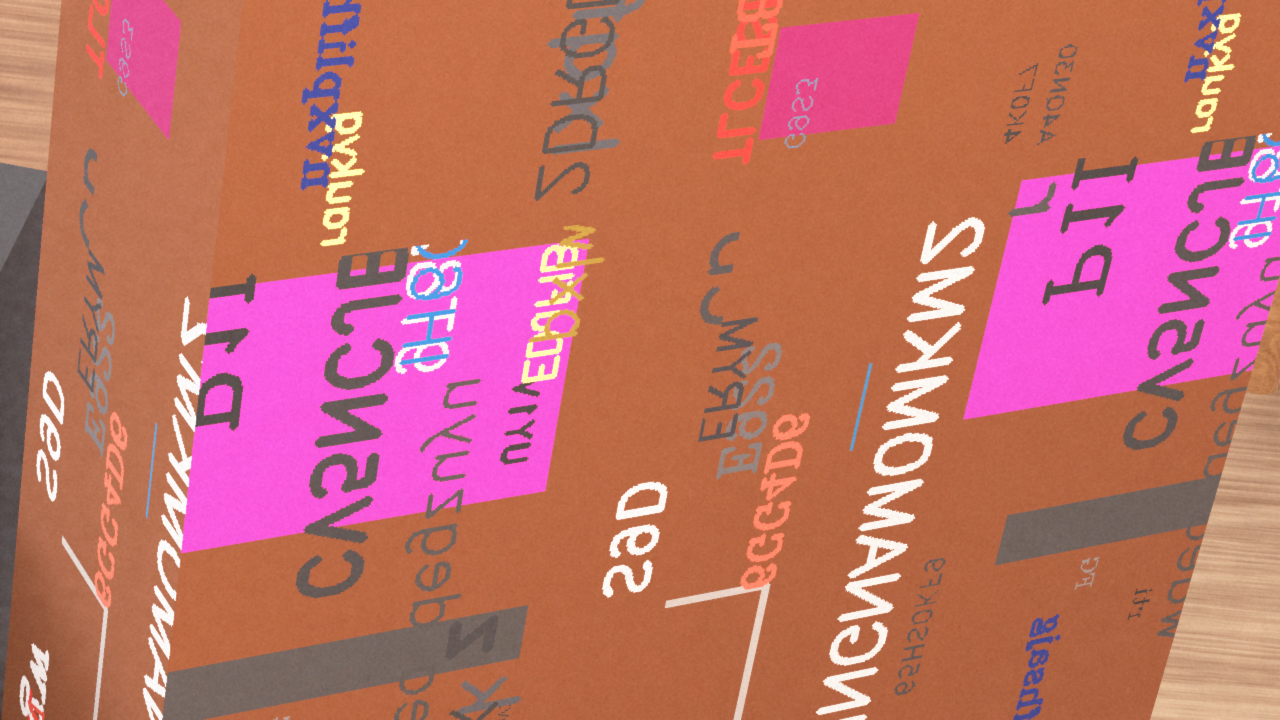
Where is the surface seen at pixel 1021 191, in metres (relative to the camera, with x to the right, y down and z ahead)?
(0.055, -0.024, 0.528)

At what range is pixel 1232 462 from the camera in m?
2.017

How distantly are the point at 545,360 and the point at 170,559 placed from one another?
2.27 inches

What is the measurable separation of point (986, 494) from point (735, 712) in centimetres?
5.1

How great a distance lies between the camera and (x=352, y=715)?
52.1 centimetres

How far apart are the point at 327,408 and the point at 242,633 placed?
3.7 centimetres

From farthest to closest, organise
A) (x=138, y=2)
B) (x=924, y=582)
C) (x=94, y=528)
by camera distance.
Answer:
(x=924, y=582), (x=94, y=528), (x=138, y=2)

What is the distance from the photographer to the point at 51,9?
0.930 m

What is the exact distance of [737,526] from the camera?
53.8 cm

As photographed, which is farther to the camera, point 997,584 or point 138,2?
point 997,584

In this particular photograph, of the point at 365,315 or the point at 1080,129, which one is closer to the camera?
the point at 365,315

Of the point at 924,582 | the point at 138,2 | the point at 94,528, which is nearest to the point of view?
the point at 138,2

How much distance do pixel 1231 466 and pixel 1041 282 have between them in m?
1.498

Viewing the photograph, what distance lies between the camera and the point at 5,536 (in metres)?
0.647

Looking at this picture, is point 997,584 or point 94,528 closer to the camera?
point 94,528

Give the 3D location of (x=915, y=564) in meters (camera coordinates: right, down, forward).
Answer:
(0.042, 0.031, 0.561)

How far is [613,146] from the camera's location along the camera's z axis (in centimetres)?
48.6

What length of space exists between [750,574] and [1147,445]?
0.235 ft

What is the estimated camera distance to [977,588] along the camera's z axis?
57.2cm

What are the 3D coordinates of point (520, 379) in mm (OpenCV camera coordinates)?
(-16, 3, 501)

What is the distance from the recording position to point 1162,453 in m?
0.575

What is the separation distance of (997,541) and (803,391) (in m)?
0.056

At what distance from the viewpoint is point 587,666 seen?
1.767 feet
